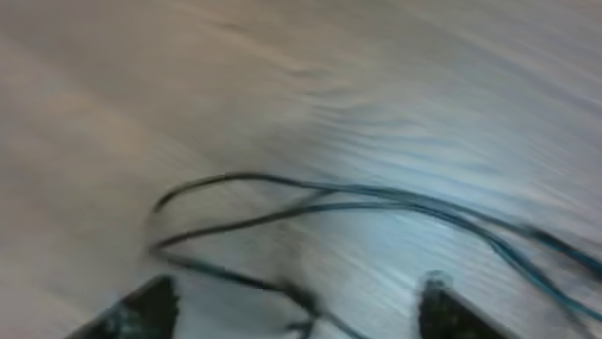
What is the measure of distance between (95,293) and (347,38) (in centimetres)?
31.7

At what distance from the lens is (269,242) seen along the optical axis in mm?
333

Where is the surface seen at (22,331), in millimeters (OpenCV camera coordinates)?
(-243, 141, 336)

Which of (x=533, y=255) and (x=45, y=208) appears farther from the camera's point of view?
(x=45, y=208)

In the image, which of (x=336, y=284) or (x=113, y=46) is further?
(x=113, y=46)

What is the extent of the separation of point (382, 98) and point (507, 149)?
0.12 meters

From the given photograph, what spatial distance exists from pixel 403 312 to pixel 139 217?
0.24 m

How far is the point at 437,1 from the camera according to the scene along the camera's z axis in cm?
34.9

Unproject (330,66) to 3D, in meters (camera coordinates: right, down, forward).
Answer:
(0.026, -0.094, 0.347)

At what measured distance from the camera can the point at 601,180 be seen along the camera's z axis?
1.066 ft

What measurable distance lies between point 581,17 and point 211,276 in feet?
1.32

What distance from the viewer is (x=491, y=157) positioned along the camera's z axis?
331 millimetres

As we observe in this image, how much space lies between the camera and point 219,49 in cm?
35.4

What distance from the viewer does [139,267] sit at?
0.34 m

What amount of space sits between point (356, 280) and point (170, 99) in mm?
229

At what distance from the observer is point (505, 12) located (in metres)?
0.34

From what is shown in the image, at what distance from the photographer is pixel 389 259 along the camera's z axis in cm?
32.6

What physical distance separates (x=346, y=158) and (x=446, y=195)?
0.09 meters

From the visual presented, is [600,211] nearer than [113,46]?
Yes

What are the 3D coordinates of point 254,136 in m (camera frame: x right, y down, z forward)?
(-0.042, -0.030, 0.344)

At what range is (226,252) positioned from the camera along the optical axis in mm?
334
